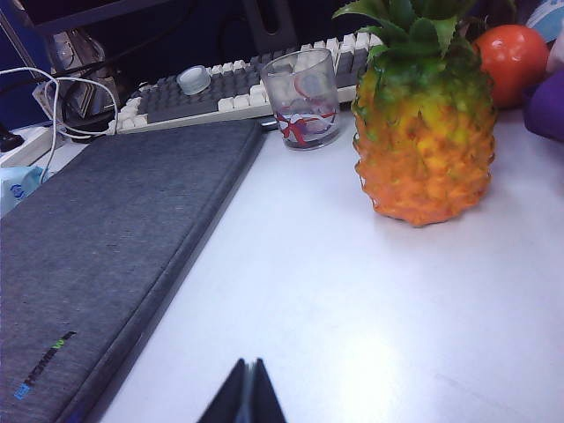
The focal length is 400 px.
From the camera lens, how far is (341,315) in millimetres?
263

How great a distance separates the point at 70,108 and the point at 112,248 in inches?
17.13

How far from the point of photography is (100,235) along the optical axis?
38.2cm

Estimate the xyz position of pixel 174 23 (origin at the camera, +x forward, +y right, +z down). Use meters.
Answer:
(0.661, -0.185, -0.306)

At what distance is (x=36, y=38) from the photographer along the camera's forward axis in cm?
76.6

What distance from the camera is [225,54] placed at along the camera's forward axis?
67.9cm

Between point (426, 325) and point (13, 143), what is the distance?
2.280 feet

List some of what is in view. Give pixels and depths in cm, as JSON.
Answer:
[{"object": "pineapple", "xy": [423, 132], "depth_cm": 25.5}, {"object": "desk", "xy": [352, 300], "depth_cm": 26.9}]

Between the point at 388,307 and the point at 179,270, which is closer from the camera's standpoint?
the point at 388,307

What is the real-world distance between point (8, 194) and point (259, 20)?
41.2cm

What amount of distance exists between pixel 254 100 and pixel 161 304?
1.024 ft

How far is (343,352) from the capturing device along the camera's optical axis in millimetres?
240

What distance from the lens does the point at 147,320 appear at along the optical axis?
0.291m

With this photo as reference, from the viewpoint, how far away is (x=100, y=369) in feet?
0.831

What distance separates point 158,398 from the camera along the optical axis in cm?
24.8

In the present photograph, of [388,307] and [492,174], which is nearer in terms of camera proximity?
[388,307]

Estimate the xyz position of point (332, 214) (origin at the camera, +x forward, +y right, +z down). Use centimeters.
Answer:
(35.0, 4.0, 0.4)

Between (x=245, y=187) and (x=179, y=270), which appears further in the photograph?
(x=245, y=187)
